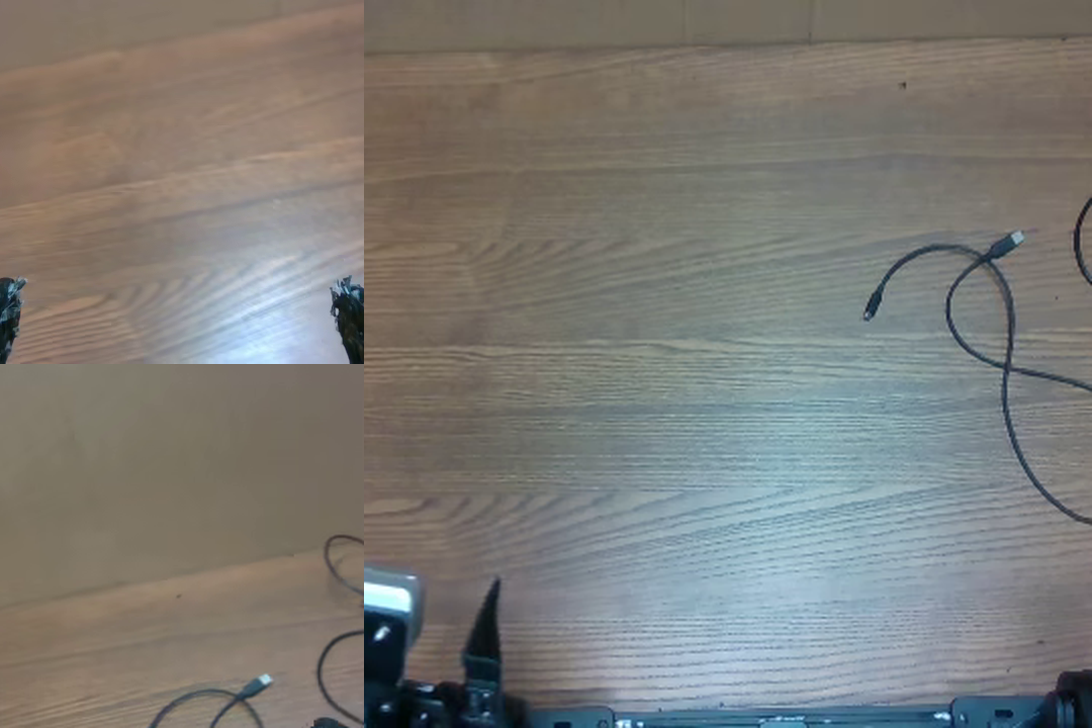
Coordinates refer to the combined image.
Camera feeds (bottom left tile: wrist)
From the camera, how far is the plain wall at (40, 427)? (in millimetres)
753 mm.
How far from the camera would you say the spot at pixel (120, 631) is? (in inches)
32.1 in.
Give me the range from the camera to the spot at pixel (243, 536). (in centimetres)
87.6 cm.
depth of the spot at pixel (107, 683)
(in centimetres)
72.6 cm.
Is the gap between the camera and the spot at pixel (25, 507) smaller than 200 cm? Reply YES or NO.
YES.
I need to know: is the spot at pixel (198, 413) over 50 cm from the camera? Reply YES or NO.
YES.
